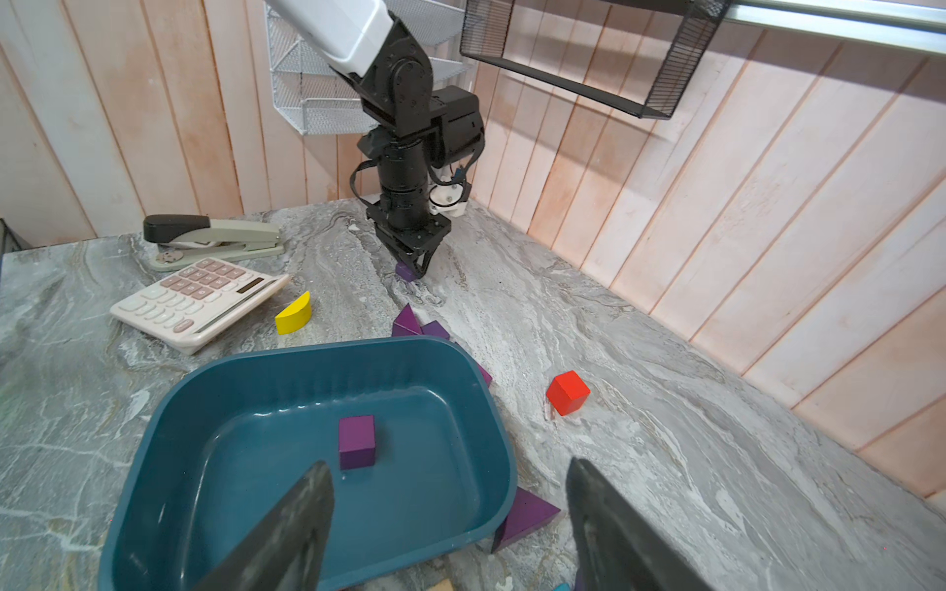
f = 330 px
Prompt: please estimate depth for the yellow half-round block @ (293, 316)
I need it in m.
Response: Around 0.381 m

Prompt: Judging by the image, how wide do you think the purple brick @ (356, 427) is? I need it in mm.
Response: Around 29 mm

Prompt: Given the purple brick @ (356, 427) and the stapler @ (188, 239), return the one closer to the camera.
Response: The purple brick

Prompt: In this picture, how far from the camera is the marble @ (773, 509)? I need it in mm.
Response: Around 330 mm

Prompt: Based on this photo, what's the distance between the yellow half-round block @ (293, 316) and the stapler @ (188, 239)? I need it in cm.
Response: Around 18.7 cm

